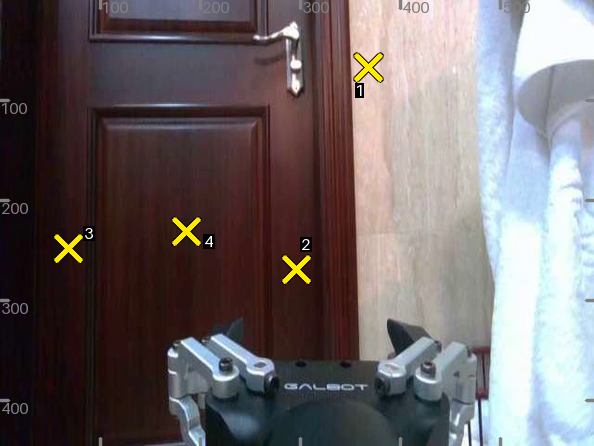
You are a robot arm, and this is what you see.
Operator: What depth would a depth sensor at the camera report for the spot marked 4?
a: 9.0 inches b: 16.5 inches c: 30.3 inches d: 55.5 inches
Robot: c: 30.3 inches
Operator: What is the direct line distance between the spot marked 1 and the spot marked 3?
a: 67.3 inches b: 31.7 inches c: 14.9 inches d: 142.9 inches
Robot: b: 31.7 inches
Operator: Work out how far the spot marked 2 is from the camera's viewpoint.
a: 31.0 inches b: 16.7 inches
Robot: a: 31.0 inches
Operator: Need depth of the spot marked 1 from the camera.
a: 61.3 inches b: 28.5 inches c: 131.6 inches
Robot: b: 28.5 inches
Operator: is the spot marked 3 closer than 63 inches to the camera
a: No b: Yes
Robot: b: Yes
